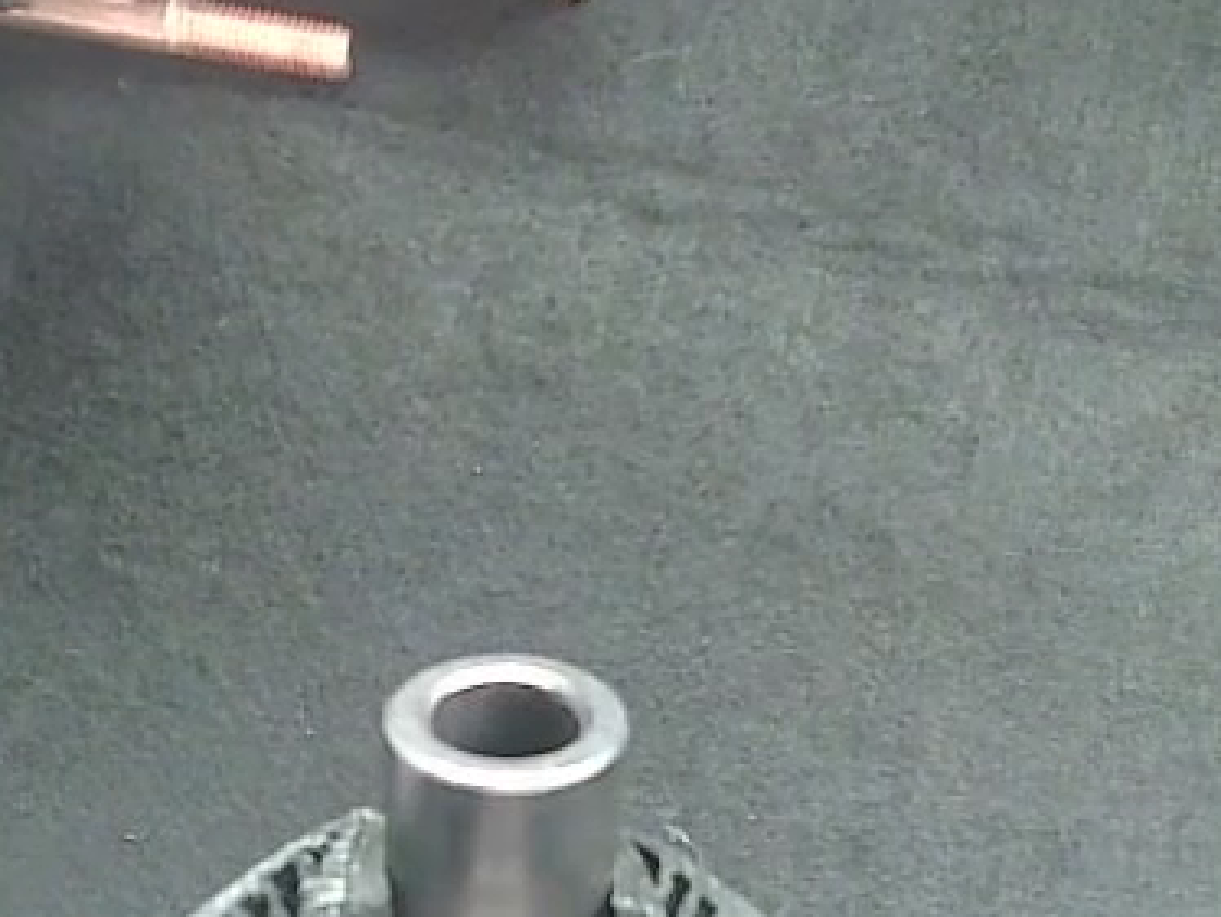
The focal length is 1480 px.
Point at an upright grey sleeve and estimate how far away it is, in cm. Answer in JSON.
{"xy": [507, 872], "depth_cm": 11.7}
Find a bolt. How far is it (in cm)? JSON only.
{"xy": [115, 31], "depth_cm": 26.1}
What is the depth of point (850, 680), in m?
0.251
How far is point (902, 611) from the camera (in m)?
0.252
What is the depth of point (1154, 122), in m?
0.263
